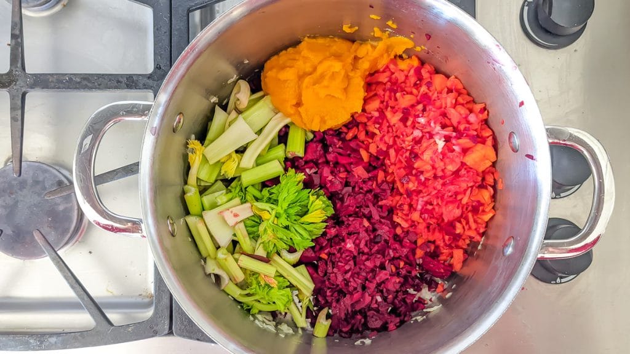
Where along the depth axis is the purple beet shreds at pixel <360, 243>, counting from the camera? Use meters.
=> 0.403m
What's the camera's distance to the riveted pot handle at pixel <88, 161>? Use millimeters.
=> 337mm
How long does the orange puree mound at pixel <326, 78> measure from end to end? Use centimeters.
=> 11.1cm
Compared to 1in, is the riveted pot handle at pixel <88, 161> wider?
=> Yep
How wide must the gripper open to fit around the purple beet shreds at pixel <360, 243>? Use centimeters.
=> 8.9cm
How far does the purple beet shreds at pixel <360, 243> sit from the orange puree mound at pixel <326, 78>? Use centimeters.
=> 12.4cm
